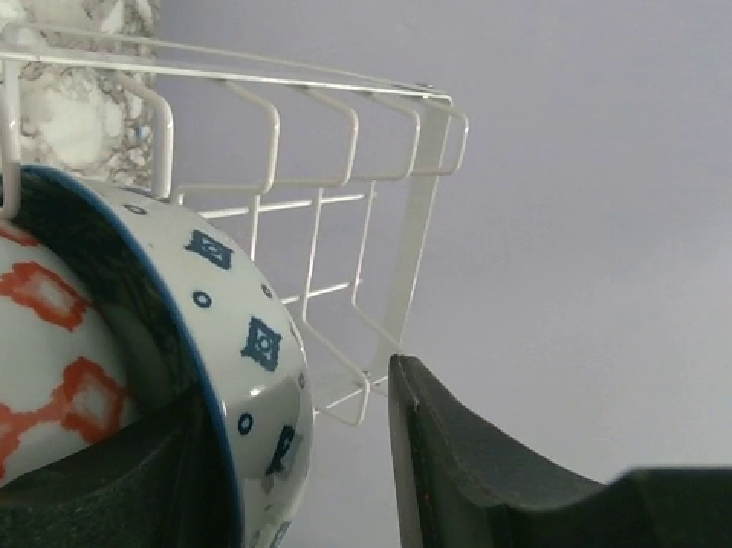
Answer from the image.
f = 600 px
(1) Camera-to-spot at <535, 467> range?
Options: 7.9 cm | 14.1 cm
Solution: 7.9 cm
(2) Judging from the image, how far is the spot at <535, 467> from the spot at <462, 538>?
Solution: 2.3 cm
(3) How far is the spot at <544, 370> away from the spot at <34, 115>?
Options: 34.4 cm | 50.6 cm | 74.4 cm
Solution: 50.6 cm
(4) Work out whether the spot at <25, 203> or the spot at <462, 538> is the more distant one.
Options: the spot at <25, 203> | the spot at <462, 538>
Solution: the spot at <25, 203>
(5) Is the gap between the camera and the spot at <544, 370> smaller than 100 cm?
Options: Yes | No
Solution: Yes
